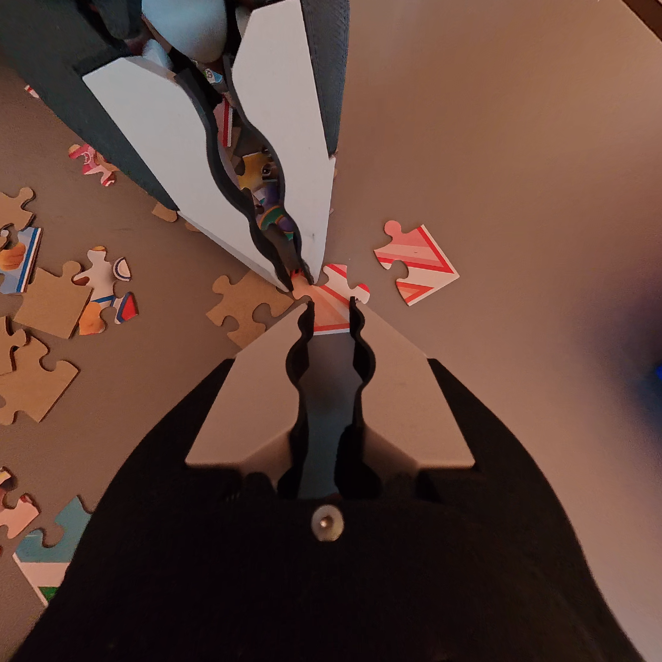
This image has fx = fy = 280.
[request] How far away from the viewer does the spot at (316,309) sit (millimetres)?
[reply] I'd say 156 mm.
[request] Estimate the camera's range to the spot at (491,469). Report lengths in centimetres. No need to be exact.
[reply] 6 cm from the camera.
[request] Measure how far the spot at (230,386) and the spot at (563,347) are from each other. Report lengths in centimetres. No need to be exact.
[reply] Around 17 cm.
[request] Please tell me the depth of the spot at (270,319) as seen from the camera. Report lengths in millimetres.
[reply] It's roughly 157 mm from the lens.
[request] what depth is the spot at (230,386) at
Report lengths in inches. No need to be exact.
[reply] Roughly 3 in from the viewpoint.
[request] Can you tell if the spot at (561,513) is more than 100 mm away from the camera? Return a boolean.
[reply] False
